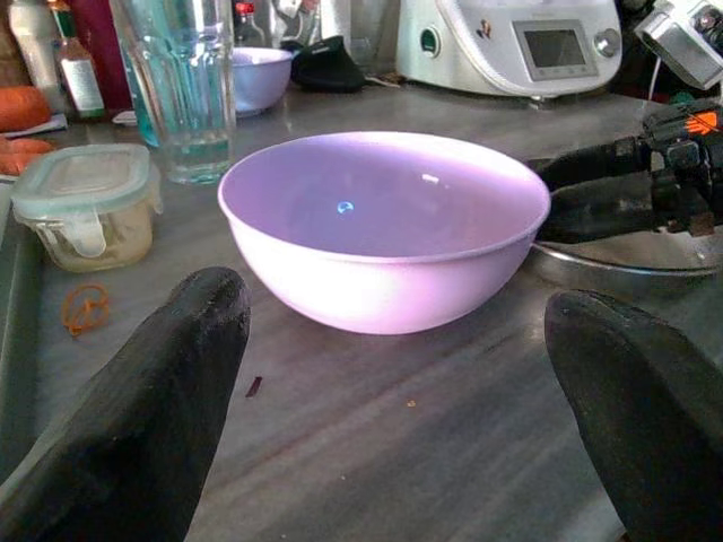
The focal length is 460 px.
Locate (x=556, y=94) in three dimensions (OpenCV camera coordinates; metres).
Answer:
(0.246, -0.228, 0.594)

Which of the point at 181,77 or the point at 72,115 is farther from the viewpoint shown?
the point at 72,115

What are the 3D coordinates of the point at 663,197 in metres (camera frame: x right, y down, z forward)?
(0.138, -0.034, 0.213)

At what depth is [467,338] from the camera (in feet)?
0.684

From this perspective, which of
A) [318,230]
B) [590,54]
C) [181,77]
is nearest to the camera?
[318,230]

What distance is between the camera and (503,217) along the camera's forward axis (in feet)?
0.755

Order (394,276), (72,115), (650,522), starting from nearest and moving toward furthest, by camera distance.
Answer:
(650,522) → (394,276) → (72,115)

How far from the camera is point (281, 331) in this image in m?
0.211

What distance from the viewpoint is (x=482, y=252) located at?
15.8cm

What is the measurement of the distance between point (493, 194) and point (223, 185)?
135 mm

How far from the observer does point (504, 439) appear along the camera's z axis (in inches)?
6.43

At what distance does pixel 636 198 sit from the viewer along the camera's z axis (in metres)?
0.217

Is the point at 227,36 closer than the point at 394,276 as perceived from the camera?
No

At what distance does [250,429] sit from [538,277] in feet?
0.553

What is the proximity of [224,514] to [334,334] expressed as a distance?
8.8cm

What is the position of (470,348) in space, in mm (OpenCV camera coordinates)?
(46, 35, 203)

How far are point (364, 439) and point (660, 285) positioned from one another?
178 mm

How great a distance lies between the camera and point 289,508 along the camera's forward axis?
0.142m

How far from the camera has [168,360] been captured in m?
0.066

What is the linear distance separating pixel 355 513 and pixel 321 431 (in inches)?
1.28

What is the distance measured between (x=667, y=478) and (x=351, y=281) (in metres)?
0.111

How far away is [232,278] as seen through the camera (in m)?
0.093

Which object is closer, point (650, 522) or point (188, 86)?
point (650, 522)
